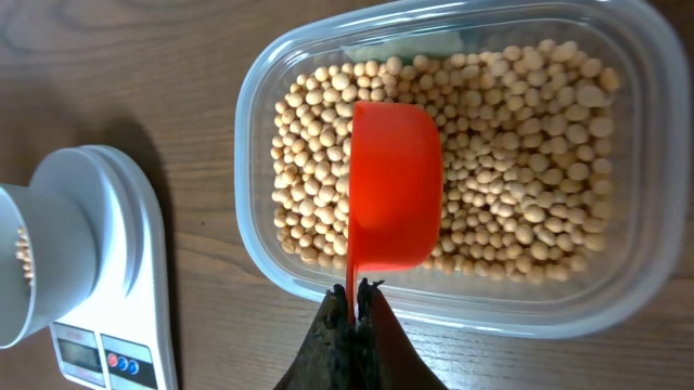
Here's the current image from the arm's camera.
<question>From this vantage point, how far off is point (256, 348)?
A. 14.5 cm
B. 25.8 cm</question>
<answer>B.</answer>
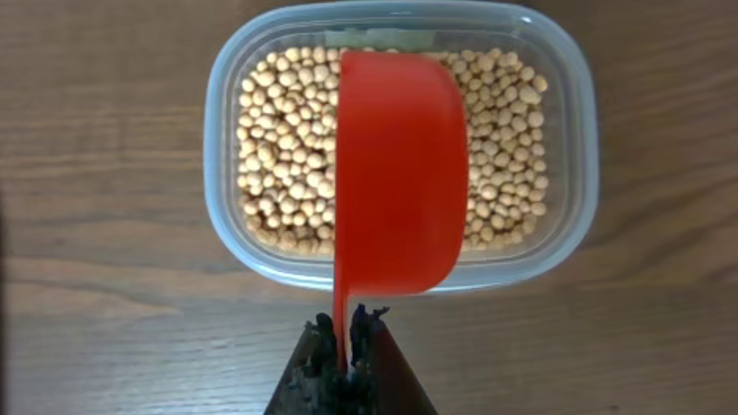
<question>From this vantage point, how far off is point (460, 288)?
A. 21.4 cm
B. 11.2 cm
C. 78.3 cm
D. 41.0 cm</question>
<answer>A.</answer>
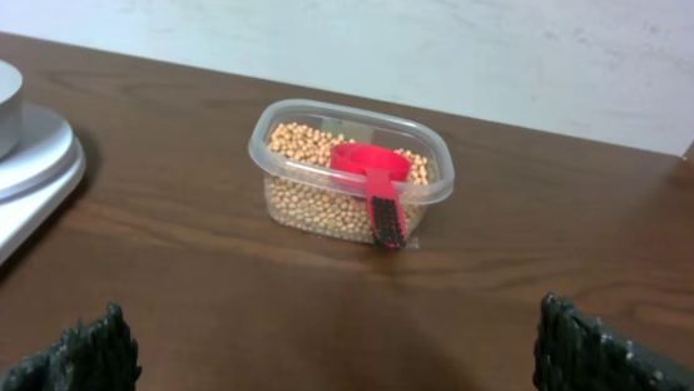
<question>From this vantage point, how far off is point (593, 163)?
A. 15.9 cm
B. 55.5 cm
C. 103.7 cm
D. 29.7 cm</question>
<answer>B.</answer>
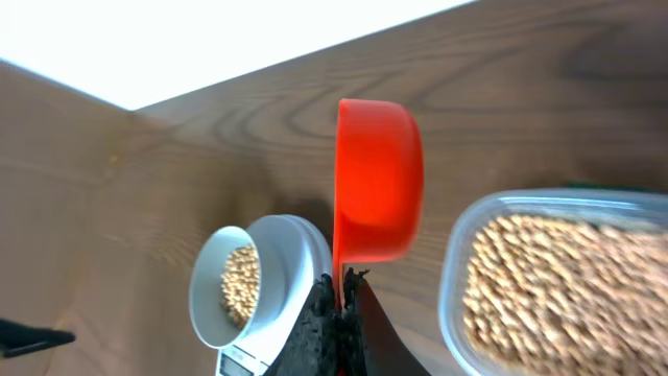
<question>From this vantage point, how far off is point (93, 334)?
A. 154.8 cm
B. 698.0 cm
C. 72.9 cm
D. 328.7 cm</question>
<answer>C.</answer>
